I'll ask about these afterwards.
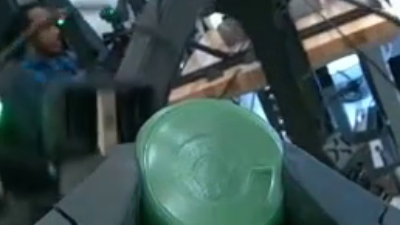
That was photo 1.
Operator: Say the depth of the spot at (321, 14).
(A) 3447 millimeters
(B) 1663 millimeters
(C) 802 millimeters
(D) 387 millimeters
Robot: B
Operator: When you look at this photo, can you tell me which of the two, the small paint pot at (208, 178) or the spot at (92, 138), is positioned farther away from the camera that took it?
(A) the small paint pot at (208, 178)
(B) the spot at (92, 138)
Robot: B
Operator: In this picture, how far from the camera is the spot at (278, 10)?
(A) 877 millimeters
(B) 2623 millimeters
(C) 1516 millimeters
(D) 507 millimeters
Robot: D
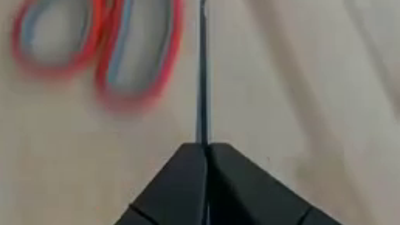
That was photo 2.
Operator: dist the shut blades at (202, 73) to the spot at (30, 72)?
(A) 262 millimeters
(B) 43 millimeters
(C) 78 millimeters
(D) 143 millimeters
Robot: C
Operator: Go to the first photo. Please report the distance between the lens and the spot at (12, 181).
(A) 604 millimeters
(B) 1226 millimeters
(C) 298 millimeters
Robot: C
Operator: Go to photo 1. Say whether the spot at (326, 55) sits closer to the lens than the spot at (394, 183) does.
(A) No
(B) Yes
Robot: A
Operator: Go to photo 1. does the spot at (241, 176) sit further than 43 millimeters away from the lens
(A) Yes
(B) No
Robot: A
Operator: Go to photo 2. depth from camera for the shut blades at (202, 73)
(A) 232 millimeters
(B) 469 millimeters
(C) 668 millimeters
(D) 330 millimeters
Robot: A
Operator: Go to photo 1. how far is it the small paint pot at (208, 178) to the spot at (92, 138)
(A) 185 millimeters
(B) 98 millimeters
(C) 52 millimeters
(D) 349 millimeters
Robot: A
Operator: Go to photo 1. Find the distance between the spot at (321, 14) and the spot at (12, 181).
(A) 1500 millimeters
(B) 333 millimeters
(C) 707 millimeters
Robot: A
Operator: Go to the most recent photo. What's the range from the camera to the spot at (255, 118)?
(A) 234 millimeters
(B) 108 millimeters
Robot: A
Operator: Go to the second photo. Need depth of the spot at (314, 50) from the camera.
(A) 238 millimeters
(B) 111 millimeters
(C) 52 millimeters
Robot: A
